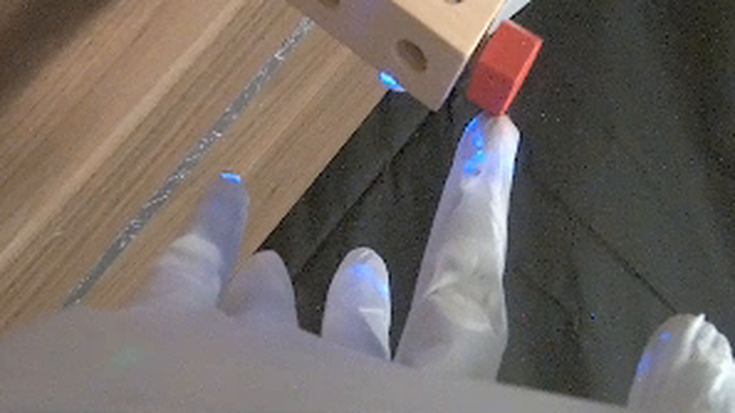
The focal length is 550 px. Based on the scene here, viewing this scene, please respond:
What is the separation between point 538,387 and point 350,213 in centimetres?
28.5

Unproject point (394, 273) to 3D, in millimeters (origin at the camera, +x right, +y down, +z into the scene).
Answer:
(32, 74, 629)

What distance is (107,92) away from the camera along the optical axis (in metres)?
0.277

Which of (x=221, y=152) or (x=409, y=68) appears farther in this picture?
(x=221, y=152)

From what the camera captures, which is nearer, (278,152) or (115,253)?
(115,253)

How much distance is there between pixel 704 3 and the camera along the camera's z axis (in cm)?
70.3

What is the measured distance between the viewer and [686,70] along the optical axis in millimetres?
686

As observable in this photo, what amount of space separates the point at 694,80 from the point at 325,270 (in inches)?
19.91

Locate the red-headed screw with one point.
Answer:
(506, 60)

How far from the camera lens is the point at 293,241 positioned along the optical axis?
631 millimetres

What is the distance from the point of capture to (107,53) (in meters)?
0.262

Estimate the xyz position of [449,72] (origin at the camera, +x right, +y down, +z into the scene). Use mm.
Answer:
(21, -31, 142)

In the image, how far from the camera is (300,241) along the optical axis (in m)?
0.631

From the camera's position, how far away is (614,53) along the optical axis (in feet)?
2.264

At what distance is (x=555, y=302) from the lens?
62.6 cm

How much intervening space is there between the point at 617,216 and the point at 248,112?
46.0 centimetres

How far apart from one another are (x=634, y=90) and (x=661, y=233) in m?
0.168

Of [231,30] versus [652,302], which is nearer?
[231,30]
